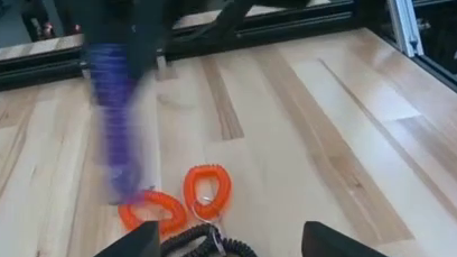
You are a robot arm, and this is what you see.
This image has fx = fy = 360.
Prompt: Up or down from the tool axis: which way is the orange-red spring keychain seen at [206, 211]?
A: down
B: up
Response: A

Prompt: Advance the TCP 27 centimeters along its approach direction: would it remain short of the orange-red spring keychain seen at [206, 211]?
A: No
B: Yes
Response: A

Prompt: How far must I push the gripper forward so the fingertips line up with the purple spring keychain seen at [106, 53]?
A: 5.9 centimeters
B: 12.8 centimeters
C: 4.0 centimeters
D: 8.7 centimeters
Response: A

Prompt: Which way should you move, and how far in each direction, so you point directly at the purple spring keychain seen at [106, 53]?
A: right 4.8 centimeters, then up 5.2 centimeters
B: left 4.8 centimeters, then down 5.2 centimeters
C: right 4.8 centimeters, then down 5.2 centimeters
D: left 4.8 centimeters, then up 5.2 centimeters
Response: D

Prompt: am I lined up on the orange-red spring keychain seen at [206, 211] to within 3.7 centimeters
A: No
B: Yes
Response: A

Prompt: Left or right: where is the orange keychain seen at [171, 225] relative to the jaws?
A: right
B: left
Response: B

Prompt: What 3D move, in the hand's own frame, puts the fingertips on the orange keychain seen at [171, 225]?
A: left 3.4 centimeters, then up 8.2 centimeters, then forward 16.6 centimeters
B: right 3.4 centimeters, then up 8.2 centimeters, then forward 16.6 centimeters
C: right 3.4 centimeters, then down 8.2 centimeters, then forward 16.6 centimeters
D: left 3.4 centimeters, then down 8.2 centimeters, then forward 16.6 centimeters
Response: D

